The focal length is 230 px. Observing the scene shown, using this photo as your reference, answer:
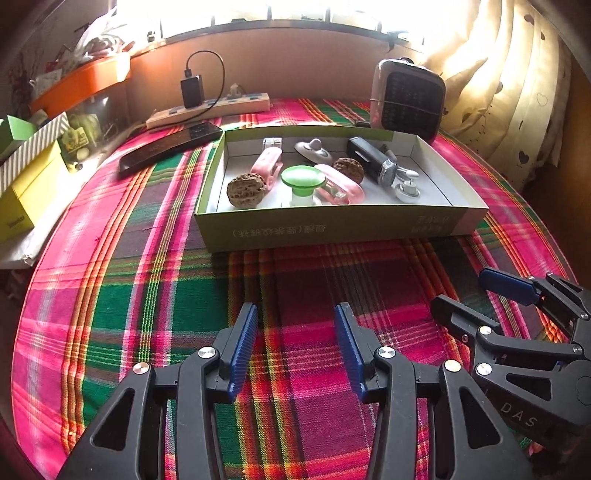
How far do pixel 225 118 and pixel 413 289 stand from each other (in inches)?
15.74

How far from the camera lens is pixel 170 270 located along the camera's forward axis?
14.4cm

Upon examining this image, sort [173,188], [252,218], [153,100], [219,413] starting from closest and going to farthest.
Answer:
[219,413], [252,218], [173,188], [153,100]

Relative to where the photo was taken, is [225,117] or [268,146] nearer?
[268,146]

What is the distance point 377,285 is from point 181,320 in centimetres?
12.6

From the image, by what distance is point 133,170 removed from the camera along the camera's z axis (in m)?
0.230

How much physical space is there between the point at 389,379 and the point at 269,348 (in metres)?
0.069

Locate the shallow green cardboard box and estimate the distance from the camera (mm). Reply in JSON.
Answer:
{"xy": [332, 230], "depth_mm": 148}

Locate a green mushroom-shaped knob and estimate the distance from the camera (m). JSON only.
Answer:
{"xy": [303, 181], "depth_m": 0.155}

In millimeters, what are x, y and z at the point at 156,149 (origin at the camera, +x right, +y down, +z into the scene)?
(-196, -143, 253)

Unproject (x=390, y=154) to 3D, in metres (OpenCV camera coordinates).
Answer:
(0.109, -0.109, 0.227)

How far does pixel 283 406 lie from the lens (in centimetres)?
9.5

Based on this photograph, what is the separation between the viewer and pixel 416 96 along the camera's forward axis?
238 mm

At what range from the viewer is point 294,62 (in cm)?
41.1

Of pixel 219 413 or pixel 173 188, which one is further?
pixel 173 188

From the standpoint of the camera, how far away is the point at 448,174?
19.7cm

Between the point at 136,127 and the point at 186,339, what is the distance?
0.498m

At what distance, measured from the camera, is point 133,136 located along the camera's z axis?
347 millimetres

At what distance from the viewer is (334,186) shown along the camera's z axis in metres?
0.172

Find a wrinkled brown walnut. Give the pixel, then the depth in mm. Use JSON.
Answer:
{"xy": [246, 190], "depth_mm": 163}
